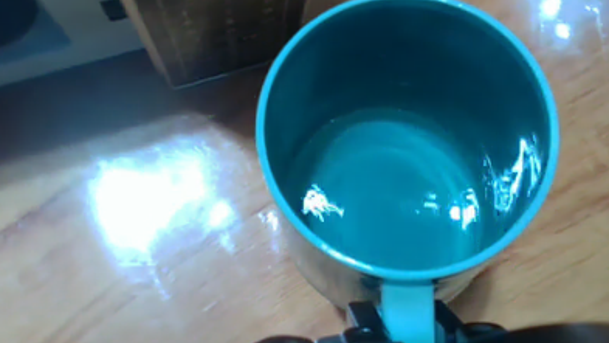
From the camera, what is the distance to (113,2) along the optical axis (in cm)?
33.8

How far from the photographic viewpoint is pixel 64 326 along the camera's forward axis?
0.41 metres

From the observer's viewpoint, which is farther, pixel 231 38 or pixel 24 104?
pixel 24 104

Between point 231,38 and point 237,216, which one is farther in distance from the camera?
point 237,216

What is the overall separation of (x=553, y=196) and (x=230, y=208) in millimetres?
200

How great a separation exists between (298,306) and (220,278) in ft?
0.16

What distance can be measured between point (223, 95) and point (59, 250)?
0.14 meters

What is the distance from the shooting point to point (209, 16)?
31.2 cm

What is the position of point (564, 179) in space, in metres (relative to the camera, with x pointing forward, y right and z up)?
(0.444, 0.162, -0.005)

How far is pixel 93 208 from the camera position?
42.2 cm

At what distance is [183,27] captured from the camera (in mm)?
314

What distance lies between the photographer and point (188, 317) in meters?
0.42

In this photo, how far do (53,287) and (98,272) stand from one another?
0.03 m

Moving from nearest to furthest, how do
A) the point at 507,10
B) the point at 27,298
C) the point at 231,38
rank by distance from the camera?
the point at 231,38
the point at 27,298
the point at 507,10

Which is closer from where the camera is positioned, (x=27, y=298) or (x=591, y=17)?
(x=27, y=298)

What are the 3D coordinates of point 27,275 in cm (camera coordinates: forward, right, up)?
(41.4, -16.5, -6.2)

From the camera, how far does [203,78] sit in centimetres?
40.4

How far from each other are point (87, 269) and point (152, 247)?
1.59 inches

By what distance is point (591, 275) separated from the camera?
1.430 ft

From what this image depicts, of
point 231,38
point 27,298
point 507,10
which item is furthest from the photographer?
point 507,10

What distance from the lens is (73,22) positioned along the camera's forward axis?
34.8 cm

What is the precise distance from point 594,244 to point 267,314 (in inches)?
8.04

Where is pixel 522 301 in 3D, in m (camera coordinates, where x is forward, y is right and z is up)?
(0.431, 0.132, -0.078)
